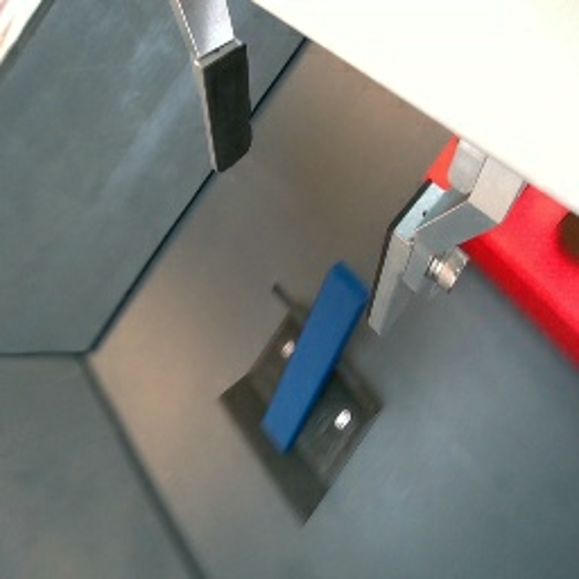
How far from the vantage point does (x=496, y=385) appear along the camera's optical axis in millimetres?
319

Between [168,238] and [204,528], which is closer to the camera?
[204,528]

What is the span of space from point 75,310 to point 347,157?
0.353 metres

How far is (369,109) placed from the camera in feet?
1.309

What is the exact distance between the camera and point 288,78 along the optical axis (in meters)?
0.436

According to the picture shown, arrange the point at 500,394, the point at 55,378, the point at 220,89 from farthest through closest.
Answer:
the point at 55,378, the point at 500,394, the point at 220,89

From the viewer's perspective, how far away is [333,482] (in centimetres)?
34.2

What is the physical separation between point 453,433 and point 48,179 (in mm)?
466

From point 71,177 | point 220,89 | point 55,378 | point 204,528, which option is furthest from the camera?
point 55,378

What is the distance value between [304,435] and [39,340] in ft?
1.089

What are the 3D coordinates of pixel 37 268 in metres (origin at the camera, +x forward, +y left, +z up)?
(0.408, 0.287, 0.019)

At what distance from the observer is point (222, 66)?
0.140 m

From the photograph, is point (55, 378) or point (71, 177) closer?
point (71, 177)

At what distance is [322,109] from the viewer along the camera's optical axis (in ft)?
1.363

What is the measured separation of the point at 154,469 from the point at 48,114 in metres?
0.316

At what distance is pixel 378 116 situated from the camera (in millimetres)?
394

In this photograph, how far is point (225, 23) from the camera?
5.44 inches

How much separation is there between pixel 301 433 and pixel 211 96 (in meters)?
0.272

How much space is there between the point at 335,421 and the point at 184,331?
192 mm

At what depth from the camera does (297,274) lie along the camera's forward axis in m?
0.390

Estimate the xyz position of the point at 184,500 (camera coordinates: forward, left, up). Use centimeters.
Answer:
(38.2, 10.7, -17.3)

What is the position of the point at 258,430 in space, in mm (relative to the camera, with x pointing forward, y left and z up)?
(344, 23, -104)
